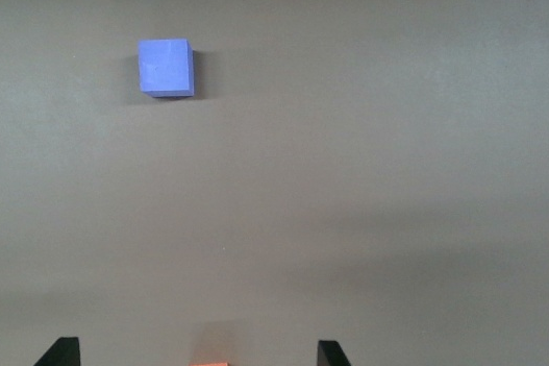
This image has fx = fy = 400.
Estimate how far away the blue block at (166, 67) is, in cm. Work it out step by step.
True span ≈ 6.4 cm
Endpoints: (140, 67), (193, 67)
Apparent span = 193 - 140 = 53 px
Distance from the camera = focal length × true span / apparent span = 400 × 6.4 / 53 = 48.3 cm
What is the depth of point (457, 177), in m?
0.559
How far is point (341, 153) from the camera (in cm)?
55.7
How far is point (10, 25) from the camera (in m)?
0.537
